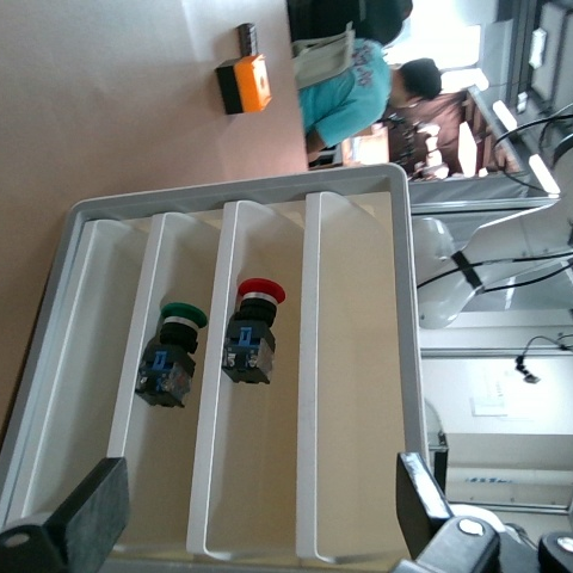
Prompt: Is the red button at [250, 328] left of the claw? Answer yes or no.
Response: Yes.

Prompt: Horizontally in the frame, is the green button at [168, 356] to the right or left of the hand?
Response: left

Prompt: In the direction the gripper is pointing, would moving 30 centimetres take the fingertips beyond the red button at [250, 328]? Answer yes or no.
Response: Yes.

